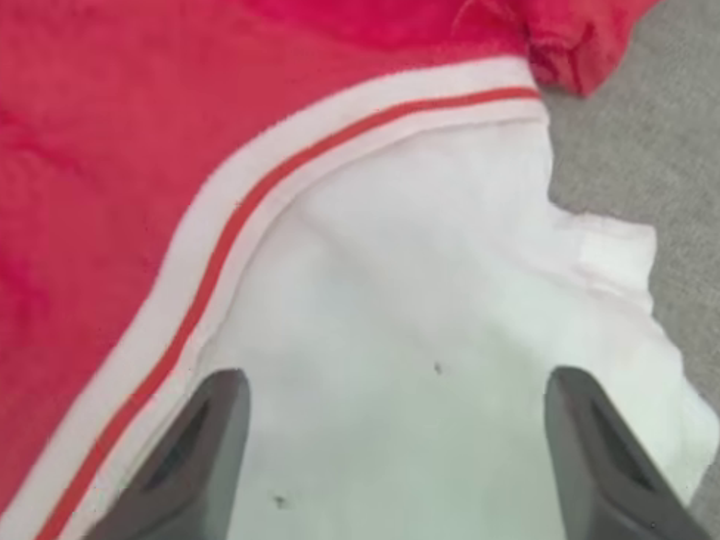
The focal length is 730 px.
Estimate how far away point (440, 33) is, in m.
0.163
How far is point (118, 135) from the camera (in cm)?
14.8
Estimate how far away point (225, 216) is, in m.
0.147
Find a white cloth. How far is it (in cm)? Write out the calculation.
Pixel: (434, 288)
Edge pixels: (209, 345), (711, 410)
Size in the image = √((711 - 209)² + (410 - 345)²) = 506 px
Physical size ≈ 11.1 cm
Depth = focal length × physical size / size in the image = 730 × 11.1 / 506 = 16.0 cm
